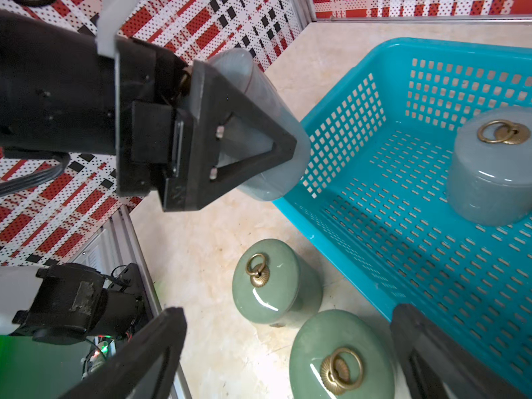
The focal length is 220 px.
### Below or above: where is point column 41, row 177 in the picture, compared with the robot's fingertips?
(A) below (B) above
B

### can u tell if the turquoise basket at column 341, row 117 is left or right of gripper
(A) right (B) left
A

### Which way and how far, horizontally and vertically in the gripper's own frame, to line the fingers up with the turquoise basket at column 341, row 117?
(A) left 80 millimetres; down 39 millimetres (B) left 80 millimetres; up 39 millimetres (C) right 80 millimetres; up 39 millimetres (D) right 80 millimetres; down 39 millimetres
C

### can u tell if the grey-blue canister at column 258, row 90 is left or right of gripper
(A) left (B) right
A

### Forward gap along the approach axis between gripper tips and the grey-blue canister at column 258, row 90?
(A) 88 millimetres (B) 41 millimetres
A

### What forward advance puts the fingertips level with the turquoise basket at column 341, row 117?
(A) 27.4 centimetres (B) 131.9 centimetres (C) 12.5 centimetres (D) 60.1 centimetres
A

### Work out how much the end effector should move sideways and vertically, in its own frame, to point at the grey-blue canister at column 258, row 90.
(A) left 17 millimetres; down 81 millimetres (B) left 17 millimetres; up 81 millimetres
B

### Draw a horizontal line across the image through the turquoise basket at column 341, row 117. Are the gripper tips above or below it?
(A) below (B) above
A

